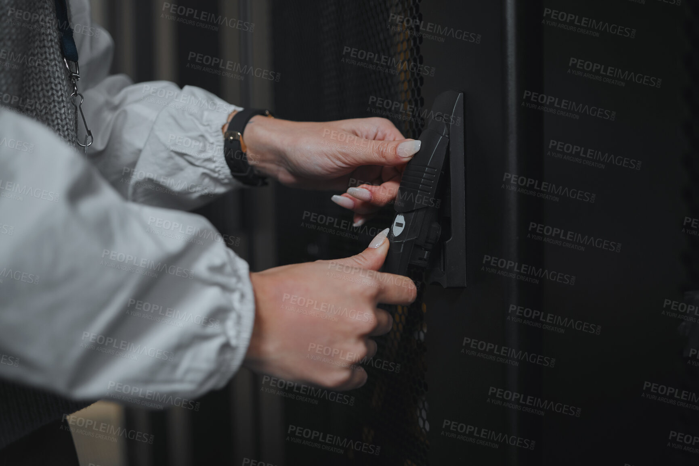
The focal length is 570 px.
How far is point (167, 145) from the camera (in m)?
0.45
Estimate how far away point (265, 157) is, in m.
0.45
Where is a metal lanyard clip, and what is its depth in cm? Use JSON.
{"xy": [77, 103], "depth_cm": 40.0}
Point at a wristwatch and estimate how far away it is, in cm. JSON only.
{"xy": [240, 148], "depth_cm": 43.9}
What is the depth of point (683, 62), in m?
0.24
